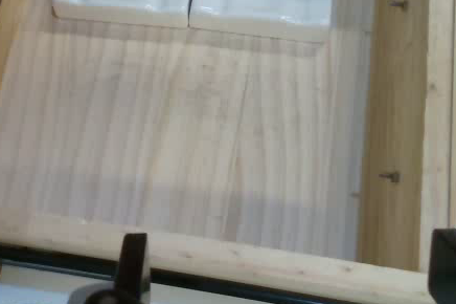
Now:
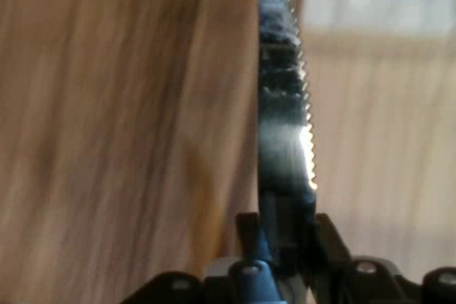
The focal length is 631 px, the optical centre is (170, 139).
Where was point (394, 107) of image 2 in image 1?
[139, 81]
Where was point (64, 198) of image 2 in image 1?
out of view
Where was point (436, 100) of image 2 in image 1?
[175, 75]
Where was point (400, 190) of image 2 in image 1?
[139, 155]
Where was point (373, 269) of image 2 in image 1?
on the gripper
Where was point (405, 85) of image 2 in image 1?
[149, 62]
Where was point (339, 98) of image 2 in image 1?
[91, 73]
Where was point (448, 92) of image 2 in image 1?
[186, 69]
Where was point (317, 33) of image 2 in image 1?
[73, 13]
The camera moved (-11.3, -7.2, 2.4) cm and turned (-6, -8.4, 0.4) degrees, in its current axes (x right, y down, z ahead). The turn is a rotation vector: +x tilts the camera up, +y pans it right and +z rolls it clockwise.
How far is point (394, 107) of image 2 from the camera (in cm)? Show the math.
Match in image 1: (139, 81)
Lens distortion: small
Without the rotation = (139, 81) rotated by (6, 8.4, -0.4) degrees = (231, 13)
Disparity in x = 231 - 394 = -163 px
Pixels from centre = 231 - 170 = 61 px
Depth = (focal length * move right - pixels from centre * move ahead) / disparity = (631 * (-11.3) - 61 * 2.4) / (-163) = (-7130.3 - 146.4) / (-163) = -7276.7 / (-163) = 44.6 cm
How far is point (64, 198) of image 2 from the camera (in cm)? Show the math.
Match in image 1: out of view, so can't triangulate
Depth by eye: about 36.4 cm
